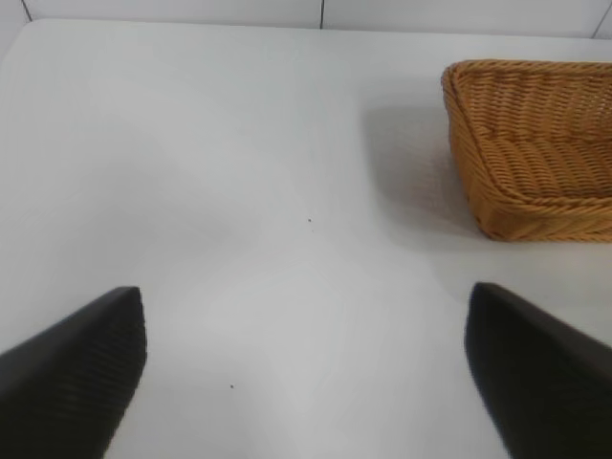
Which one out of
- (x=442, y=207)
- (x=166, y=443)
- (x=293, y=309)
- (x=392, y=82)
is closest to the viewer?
(x=166, y=443)

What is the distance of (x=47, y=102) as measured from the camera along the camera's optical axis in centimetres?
54.5

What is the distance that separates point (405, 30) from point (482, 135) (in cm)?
23.7

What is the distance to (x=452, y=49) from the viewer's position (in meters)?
0.664

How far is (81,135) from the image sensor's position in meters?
0.516

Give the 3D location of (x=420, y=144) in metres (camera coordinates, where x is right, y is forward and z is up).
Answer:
(0.119, 0.543, 0.078)

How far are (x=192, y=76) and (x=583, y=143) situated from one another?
44.7cm

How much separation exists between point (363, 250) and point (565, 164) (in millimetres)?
238

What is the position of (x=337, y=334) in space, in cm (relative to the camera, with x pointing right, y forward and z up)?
(2.0, 39.6, -9.4)

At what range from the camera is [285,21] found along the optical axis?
670 millimetres

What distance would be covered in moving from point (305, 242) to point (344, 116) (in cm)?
18.4

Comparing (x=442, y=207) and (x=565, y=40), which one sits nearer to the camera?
(x=442, y=207)

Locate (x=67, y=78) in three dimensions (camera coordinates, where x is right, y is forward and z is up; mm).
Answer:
(-281, 572, 158)

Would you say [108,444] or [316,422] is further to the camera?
[316,422]

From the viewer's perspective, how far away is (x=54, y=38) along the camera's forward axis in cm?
61.9

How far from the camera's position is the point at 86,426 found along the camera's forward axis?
0.088m

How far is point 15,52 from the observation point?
0.597 meters

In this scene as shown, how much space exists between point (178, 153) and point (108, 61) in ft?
0.604

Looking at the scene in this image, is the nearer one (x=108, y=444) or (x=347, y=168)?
(x=108, y=444)

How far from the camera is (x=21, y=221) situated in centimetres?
44.4

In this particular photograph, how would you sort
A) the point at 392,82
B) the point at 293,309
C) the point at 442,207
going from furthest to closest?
the point at 392,82 > the point at 442,207 > the point at 293,309

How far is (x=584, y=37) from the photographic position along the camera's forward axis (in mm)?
706

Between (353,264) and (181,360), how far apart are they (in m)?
0.164
